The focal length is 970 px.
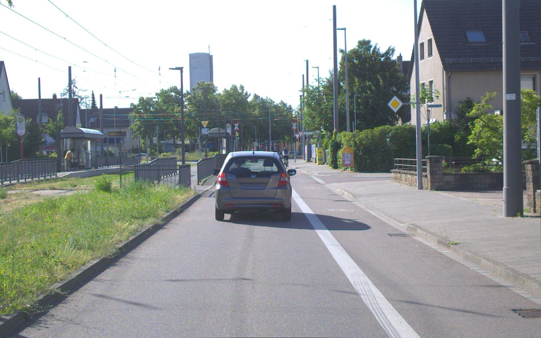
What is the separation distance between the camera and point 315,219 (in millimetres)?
21193

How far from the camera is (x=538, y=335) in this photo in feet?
26.8

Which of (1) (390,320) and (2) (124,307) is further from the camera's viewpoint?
(2) (124,307)

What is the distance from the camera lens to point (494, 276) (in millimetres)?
12084

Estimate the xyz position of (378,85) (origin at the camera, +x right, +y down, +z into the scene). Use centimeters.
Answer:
(815, -594, 7175)

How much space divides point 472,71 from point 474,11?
213 inches

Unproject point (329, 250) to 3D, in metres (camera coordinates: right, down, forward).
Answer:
(0.95, 1.31, 15.02)

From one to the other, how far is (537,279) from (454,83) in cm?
4702

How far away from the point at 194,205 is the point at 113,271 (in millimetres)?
13613

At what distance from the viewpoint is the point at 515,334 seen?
8.27 m

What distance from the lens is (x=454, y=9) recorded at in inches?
2380

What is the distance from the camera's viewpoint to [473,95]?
2237 inches

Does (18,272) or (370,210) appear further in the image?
(370,210)

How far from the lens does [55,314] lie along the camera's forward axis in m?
9.05

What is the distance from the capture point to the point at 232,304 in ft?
32.3

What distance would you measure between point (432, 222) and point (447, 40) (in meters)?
41.1

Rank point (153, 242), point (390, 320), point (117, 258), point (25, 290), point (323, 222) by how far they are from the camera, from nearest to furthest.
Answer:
point (390, 320) → point (25, 290) → point (117, 258) → point (153, 242) → point (323, 222)

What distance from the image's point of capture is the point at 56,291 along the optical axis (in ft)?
32.1

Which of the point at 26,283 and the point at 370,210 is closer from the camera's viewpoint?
the point at 26,283

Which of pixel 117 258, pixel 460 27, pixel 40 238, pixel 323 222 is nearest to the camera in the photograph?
pixel 117 258

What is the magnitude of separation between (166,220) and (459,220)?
5.85 metres

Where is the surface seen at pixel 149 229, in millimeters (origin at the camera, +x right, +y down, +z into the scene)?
(-2141, 1146, 17347)

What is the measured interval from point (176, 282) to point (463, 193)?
1868 cm
